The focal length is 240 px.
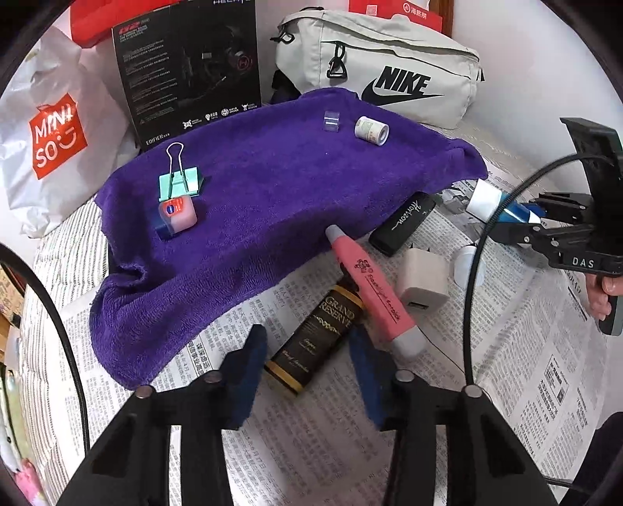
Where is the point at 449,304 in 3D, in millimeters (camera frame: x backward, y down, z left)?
(-134, 22, -91)

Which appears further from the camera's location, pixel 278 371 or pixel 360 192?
pixel 360 192

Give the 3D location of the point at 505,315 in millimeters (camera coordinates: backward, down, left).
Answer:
(-123, 32, -138)

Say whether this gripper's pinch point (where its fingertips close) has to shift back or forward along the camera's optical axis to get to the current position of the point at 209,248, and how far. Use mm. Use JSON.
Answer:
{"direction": "forward", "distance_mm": 26}

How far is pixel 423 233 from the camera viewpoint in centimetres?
17.0

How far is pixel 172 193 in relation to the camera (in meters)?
0.19

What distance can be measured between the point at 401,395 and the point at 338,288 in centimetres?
7.1

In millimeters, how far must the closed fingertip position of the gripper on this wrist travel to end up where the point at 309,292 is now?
24

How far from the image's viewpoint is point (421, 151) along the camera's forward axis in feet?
0.76

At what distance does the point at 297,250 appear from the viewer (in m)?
0.14

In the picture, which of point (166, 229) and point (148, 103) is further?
point (148, 103)

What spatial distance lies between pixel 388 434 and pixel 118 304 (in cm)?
14.8

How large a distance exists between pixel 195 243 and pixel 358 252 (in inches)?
4.48

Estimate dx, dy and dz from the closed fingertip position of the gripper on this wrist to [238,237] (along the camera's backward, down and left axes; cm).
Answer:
(-3.1, -5.8, 4.8)

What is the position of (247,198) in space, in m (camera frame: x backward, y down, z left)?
(-0.186, -0.059, 0.049)

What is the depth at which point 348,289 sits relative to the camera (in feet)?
0.42

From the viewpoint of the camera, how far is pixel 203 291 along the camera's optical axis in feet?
0.36

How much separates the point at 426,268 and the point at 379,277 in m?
0.03

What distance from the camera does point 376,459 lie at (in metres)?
0.08

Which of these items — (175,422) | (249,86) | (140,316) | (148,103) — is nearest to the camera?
(175,422)

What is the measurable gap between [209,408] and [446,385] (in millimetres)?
114

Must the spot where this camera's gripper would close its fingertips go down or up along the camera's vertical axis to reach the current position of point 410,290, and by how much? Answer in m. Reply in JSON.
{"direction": "up", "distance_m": 0.024}

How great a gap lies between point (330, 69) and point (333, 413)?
1.295ft

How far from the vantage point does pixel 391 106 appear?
11.82 inches

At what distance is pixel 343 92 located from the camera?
0.904ft

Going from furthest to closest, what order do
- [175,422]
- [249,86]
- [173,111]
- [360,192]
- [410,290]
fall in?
1. [249,86]
2. [173,111]
3. [360,192]
4. [410,290]
5. [175,422]

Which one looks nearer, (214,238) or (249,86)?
(214,238)
